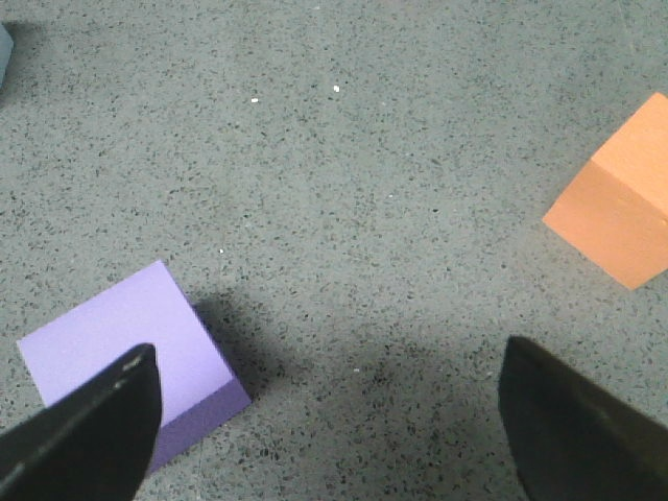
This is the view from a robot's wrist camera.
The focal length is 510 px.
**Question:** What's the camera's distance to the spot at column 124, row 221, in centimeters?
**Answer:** 28.6 cm.

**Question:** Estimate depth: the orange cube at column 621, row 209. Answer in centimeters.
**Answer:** 24.4 cm.

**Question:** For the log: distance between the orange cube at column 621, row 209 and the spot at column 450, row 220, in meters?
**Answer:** 0.084 m.

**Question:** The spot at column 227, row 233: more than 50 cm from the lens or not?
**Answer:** Nope.

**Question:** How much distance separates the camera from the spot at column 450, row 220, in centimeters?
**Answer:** 29.2 cm.

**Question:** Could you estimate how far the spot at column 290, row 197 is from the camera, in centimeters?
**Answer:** 29.6 cm.

